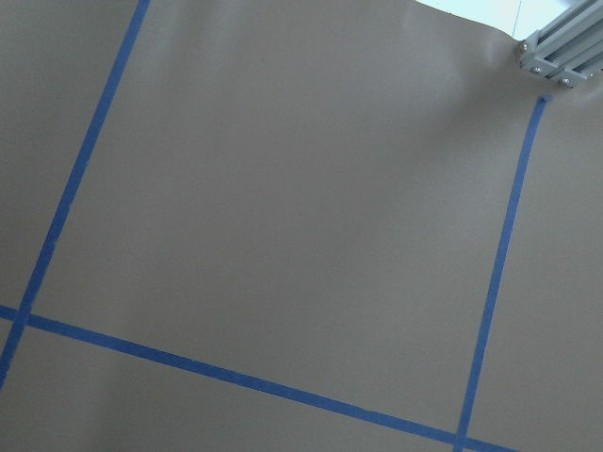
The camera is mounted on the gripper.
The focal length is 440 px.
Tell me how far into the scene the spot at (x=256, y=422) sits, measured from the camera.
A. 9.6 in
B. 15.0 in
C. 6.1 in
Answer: B
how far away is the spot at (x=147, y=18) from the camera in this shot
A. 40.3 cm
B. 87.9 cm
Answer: A
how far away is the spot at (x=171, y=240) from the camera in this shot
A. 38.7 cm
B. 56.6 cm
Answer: A
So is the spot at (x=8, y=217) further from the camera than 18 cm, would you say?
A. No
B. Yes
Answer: B
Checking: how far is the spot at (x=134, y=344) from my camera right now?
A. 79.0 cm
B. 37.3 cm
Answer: B
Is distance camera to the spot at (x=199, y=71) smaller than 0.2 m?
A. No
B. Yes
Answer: A
